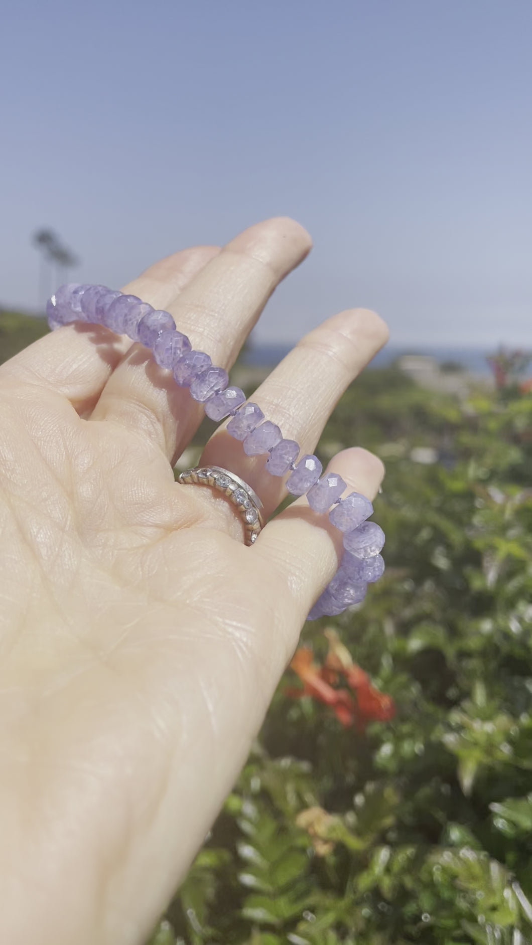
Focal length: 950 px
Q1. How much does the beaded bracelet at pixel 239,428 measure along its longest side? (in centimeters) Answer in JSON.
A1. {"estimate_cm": 7.7}

